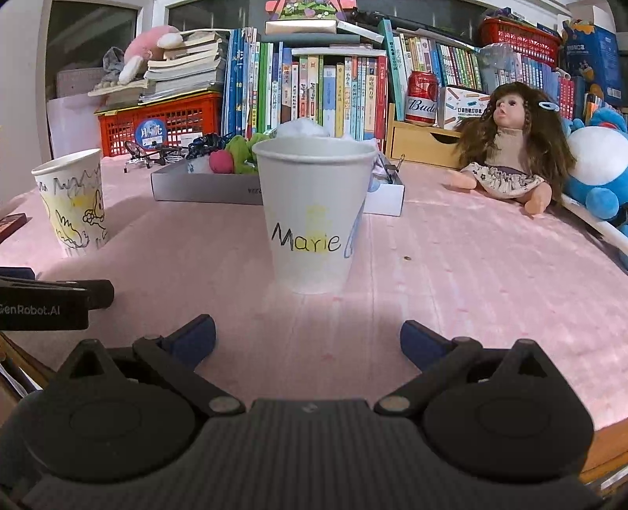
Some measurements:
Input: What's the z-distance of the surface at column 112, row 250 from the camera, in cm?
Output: 22.7 cm
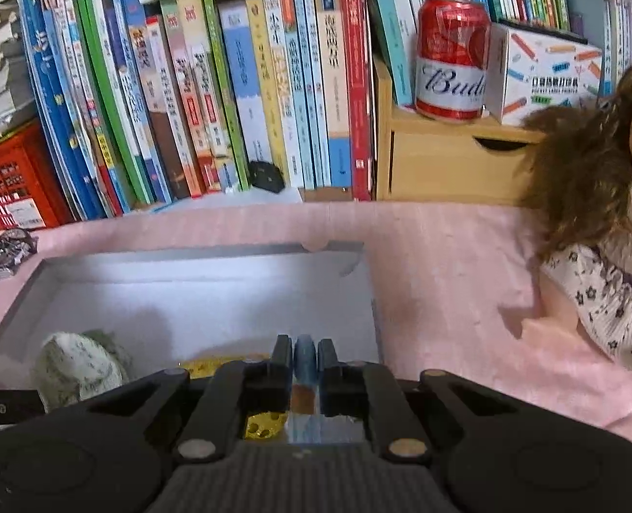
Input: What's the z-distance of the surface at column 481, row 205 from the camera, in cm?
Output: 34.3 cm
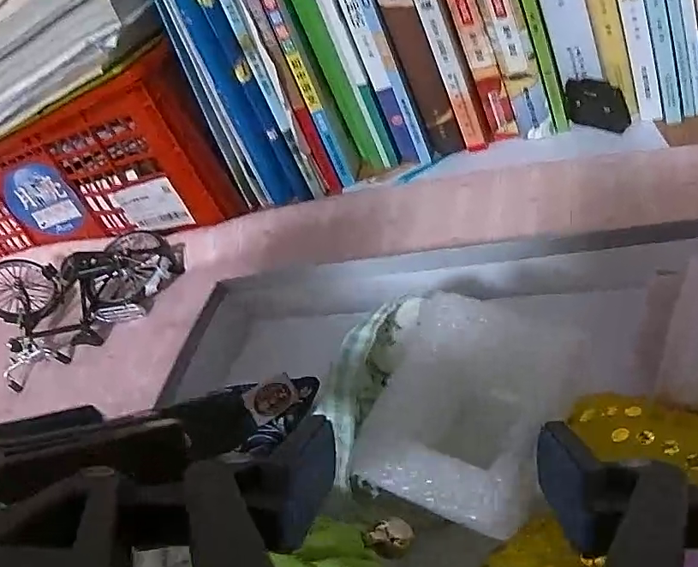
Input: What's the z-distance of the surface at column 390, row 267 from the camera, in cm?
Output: 31.2 cm
